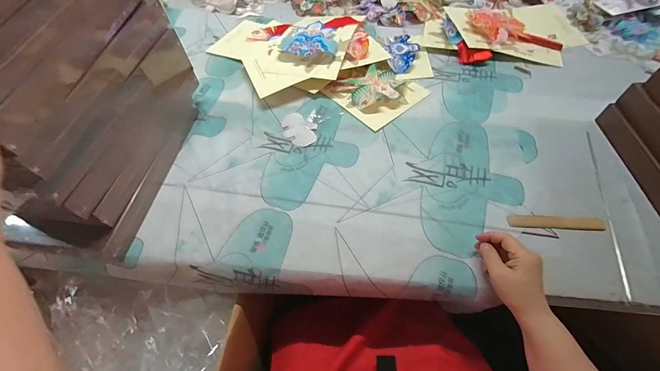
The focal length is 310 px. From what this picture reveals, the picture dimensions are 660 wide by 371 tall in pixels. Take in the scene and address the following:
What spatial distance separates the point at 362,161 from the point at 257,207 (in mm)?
210

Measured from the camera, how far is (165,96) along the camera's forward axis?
1.908 ft

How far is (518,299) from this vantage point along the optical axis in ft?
1.28

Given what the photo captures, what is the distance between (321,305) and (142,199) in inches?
15.91

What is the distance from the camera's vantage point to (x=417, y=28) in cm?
82.6

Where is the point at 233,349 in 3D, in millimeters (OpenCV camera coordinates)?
(-163, 277, 522)

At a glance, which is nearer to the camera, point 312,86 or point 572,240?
point 572,240

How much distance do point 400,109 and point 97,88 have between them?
20.68 inches

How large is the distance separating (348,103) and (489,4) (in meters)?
0.55

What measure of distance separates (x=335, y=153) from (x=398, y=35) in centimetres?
43.3

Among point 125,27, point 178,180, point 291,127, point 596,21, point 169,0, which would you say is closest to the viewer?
point 125,27

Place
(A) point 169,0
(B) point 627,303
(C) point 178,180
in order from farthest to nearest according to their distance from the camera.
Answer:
(A) point 169,0
(C) point 178,180
(B) point 627,303

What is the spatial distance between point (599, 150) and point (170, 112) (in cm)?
80.9

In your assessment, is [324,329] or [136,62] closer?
[136,62]

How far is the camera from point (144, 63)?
1.738 ft

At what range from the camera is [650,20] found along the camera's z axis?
756 millimetres

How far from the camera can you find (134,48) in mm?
510

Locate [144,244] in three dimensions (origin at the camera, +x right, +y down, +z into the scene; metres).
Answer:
(-0.317, 0.101, 0.528)

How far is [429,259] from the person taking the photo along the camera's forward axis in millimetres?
475

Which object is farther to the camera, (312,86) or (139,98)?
(312,86)

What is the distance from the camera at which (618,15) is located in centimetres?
75.6

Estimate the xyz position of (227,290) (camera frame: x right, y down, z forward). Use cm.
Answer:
(-17.5, 17.9, 52.8)

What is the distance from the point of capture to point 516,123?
61.2cm
